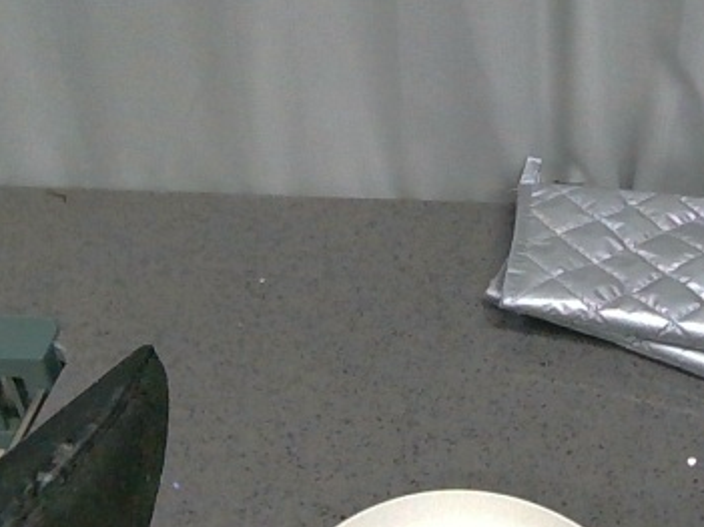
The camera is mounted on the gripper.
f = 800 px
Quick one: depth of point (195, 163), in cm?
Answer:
Around 64.6 cm
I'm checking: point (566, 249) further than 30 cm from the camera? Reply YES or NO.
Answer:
YES
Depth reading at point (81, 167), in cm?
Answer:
Around 65.9 cm
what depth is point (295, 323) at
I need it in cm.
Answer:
Around 52.7 cm
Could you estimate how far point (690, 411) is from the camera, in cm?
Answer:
Around 45.9 cm
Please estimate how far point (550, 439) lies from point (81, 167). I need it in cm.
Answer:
Around 43.0 cm
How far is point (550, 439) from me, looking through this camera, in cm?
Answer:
Around 44.5 cm
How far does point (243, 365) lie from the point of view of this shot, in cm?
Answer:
Around 49.7 cm
